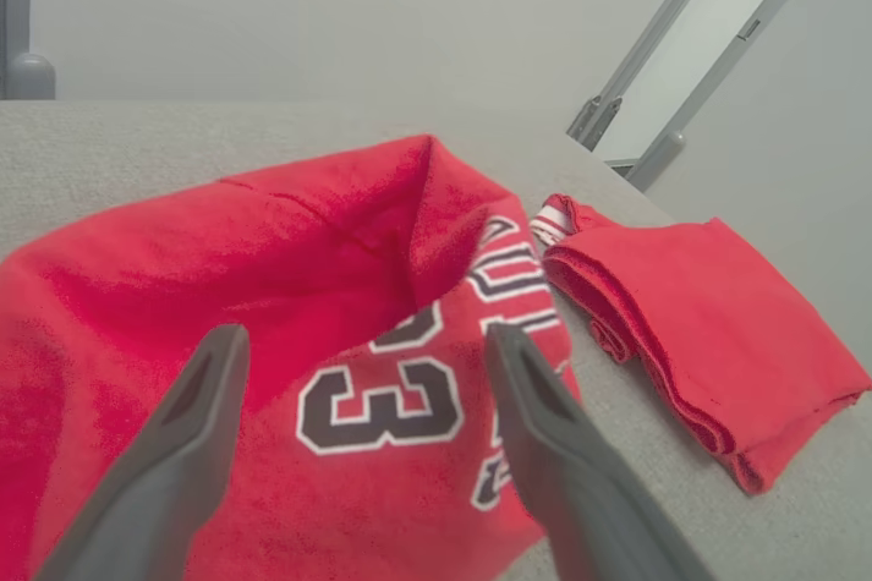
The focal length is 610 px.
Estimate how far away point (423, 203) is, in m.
0.155
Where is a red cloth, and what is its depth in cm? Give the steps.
Pixel: (689, 303)
Endpoints: (590, 208), (813, 433)
Span in the image = sqrt((813 - 590)^2 + (433 - 208)^2) = 317 px
Physical span: about 17.6 cm
Distance = focal length * physical span / span in the image = 610 * 17.6 / 317 = 33.9 cm
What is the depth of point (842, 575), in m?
0.274
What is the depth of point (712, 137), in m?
1.019
